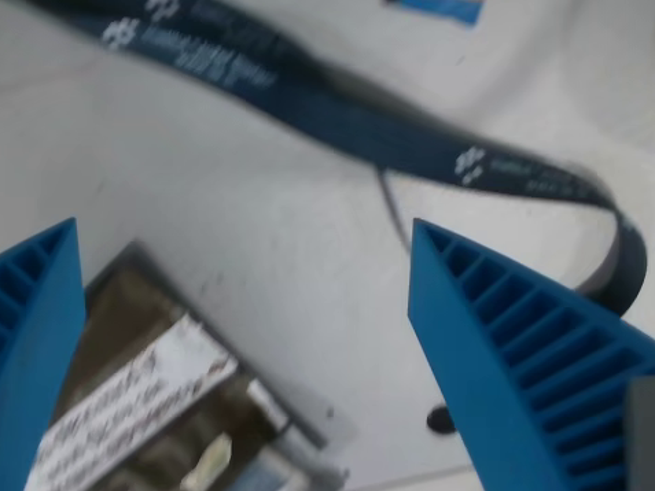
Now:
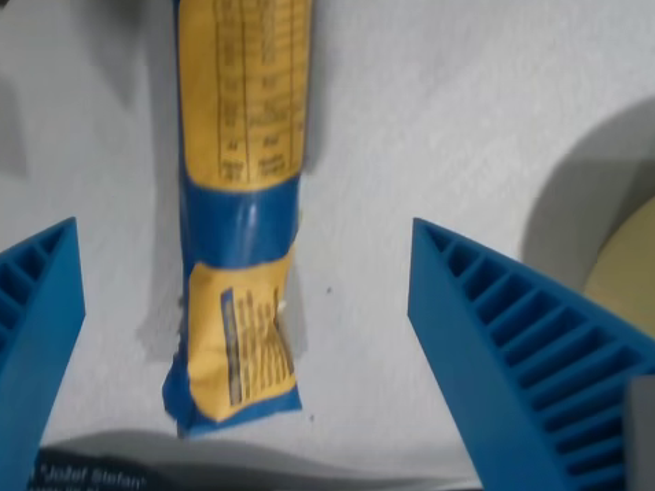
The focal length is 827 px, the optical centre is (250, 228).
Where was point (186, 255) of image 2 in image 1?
out of view
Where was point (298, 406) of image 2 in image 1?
[473, 24]
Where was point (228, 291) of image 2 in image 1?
out of view
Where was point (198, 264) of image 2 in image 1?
out of view
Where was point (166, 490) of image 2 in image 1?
[329, 78]
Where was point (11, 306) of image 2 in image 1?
on the gripper
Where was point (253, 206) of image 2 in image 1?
out of view
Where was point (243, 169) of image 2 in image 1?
out of view
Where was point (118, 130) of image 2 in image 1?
out of view
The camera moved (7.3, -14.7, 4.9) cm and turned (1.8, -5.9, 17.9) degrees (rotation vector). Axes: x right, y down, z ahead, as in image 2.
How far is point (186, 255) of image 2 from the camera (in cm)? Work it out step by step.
Same point in image 1: out of view, so can't triangulate
Depth ≈ 22.6 cm
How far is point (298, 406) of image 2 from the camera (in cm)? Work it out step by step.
Same point in image 1: (473, 24)
Lens distortion: small
With the camera's turn undone = (473, 24) rotated by (-1.8, 5.9, -17.9) degrees = (491, -28)
Parallax in y = -28 - 406 = -434 px
Pixels from centre = -28 - 228 = -256 px
Depth = (focal length · move down - pixels from centre · move ahead) / parallax = (827 · (-14.7) - (-256) · 4.9) / (-434) = (-12156.9 - (-1254.4)) / (-434) = -10902.5 / (-434) = 25.1 cm
